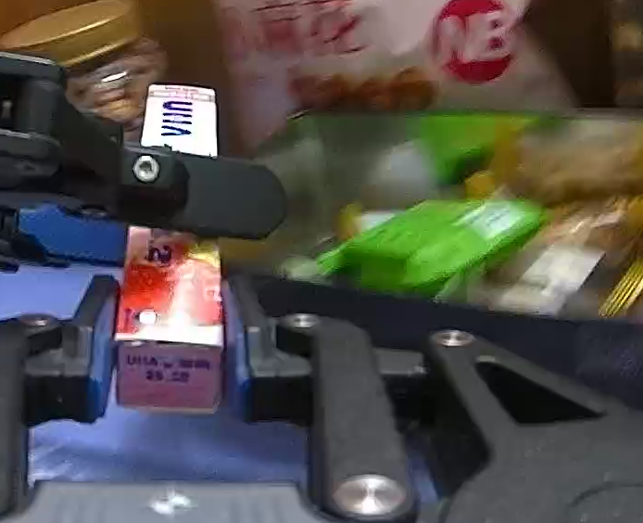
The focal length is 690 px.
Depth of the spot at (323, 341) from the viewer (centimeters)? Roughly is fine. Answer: 10cm
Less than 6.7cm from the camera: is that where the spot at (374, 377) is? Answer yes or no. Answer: no
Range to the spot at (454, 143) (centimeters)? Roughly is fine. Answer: 30cm
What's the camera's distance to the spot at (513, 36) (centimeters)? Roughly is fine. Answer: 28cm
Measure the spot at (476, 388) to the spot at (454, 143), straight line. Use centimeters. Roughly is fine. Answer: 23cm
